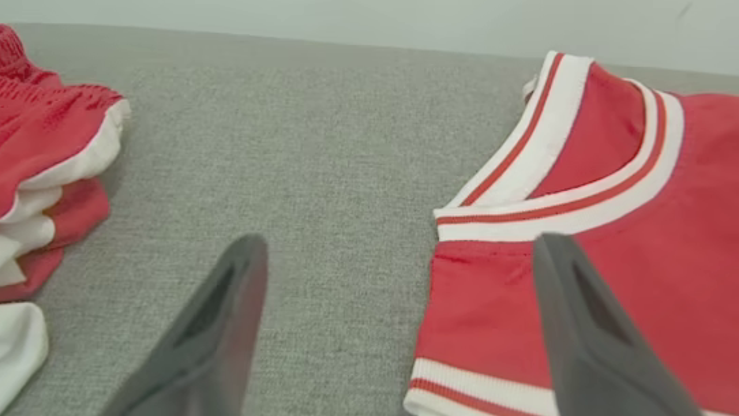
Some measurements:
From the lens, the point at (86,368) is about 19.9 centimetres away.
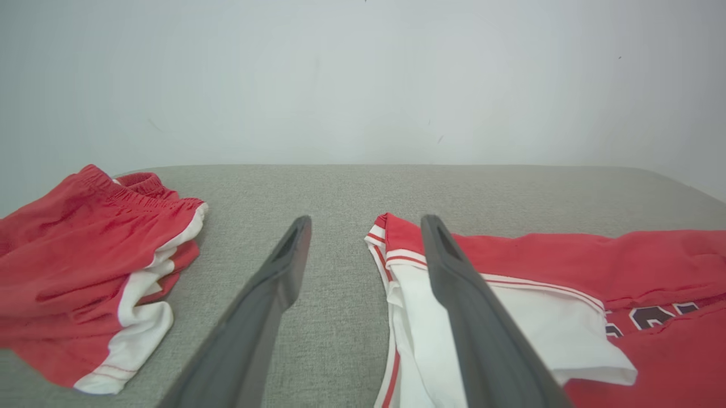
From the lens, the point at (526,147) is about 65.0 centimetres away.
